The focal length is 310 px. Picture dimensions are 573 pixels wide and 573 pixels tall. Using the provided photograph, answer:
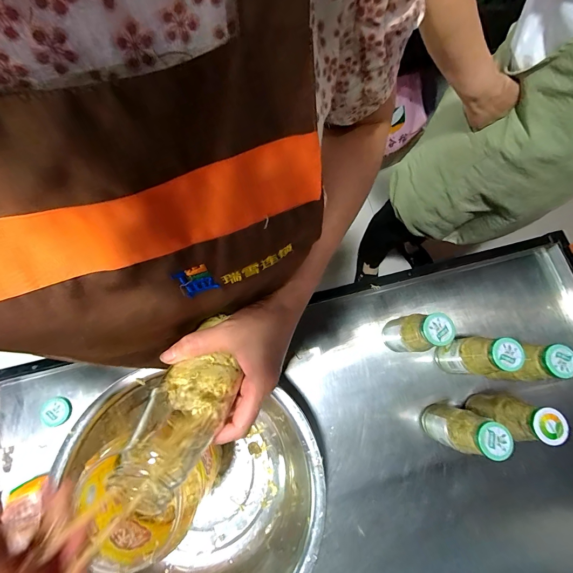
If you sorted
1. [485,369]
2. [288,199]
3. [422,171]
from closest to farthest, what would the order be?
[288,199] < [485,369] < [422,171]

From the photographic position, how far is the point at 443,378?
25.00 inches

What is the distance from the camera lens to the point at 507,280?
0.684 metres

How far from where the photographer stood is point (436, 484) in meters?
0.560

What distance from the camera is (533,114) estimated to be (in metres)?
0.523

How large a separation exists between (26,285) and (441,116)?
0.772m

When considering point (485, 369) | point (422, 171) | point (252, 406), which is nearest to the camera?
point (252, 406)

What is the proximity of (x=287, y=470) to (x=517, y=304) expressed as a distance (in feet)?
1.882

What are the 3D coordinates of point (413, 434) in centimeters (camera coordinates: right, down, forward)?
(24.3, 28.5, 60.5)

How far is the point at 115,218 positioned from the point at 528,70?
660 millimetres

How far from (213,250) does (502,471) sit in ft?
2.230

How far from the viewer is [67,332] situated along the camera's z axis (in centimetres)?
18.5

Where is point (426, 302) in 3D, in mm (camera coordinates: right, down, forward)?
(302, 34, 678)

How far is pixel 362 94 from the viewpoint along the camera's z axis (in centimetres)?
24.6

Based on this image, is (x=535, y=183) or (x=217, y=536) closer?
(x=217, y=536)

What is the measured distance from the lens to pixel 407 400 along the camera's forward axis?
2.018 feet

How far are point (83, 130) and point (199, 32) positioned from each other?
6.1 cm

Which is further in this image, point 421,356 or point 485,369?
point 421,356

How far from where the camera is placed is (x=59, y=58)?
0.379 feet

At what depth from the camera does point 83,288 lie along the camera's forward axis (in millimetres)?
175

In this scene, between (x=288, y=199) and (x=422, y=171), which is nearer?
(x=288, y=199)

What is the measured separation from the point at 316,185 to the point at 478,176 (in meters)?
0.623

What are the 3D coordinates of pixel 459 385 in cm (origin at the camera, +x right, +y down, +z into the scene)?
(34.5, 19.8, 62.8)
